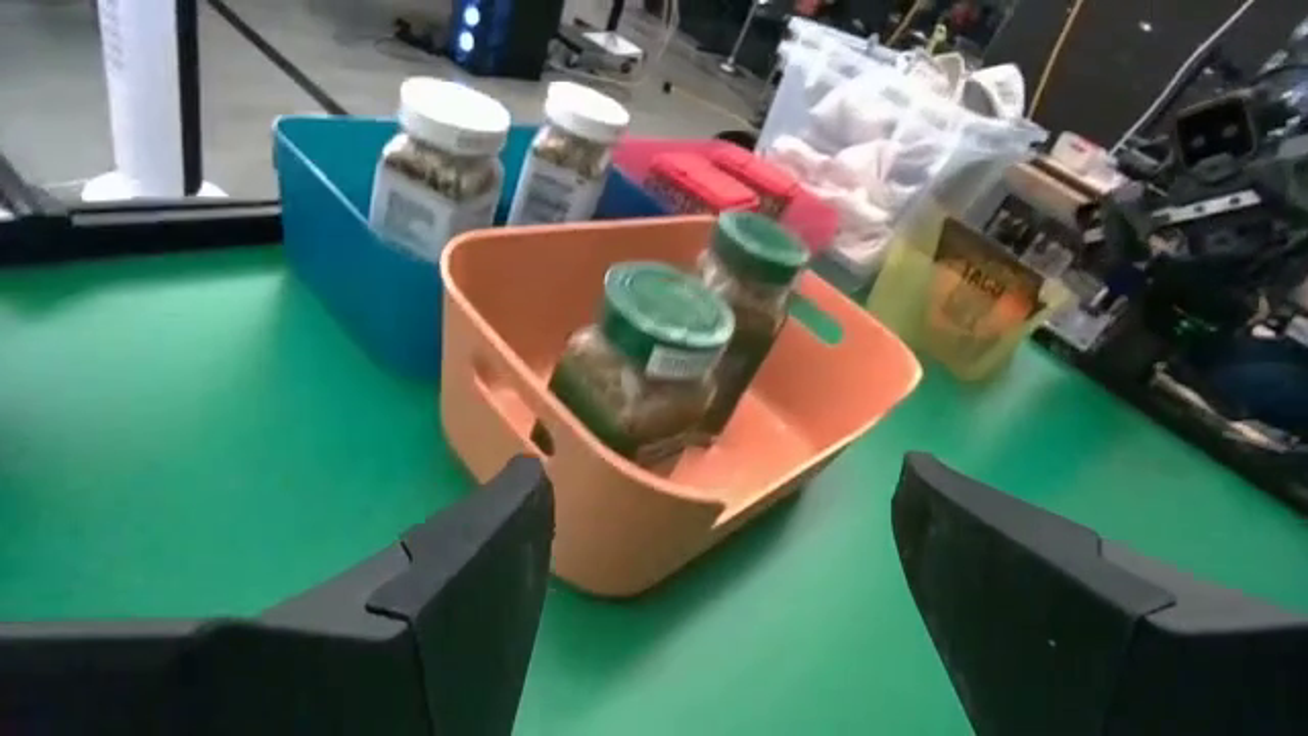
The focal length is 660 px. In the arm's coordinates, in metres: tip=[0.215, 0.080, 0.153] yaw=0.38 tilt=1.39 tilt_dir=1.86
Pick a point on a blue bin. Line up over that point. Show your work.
Blue bin: pixel (338, 215)
Spot straight below the gripper: below the image
Error right in the image: about -0.125 m
Error up in the image: about 0.182 m
Image right, in the arm's axes = (cos(yaw), sin(yaw)) = (cos(0.38), sin(0.38)) = (0.929, 0.371)
Image up, in the arm's axes = (-sin(yaw), cos(yaw)) = (-0.371, 0.929)
Move = error right * image right + error up * image up = -0.125 * (0.929, 0.371) + 0.182 * (-0.371, 0.929) = (-0.184, 0.123) m
Goal = tip + move = (0.215, 0.080) + (-0.184, 0.123) = (0.031, 0.203) m
Length of the move = sqrt((-0.184)^2 + 0.123^2) = 0.221 m
Lined up to begin with (within 0.02 m)? 0.221 >= 0.02, so no
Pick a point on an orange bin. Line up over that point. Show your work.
Orange bin: pixel (614, 512)
Spot straight below the gripper: below the image
Error right in the image: about 0.005 m
Error up in the image: about 0.065 m
Image right, in the arm's axes = (cos(yaw), sin(yaw)) = (cos(0.38), sin(0.38)) = (0.929, 0.371)
Image up, in the arm's axes = (-sin(yaw), cos(yaw)) = (-0.371, 0.929)
Move = error right * image right + error up * image up = 0.005 * (0.929, 0.371) + 0.065 * (-0.371, 0.929) = (-0.019, 0.062) m
Goal = tip + move = (0.215, 0.080) + (-0.019, 0.062) = (0.196, 0.142) m
Length of the move = sqrt((-0.019)^2 + 0.062^2) = 0.065 m
Lined up to begin with (within 0.02 m)? 0.065 >= 0.02, so no
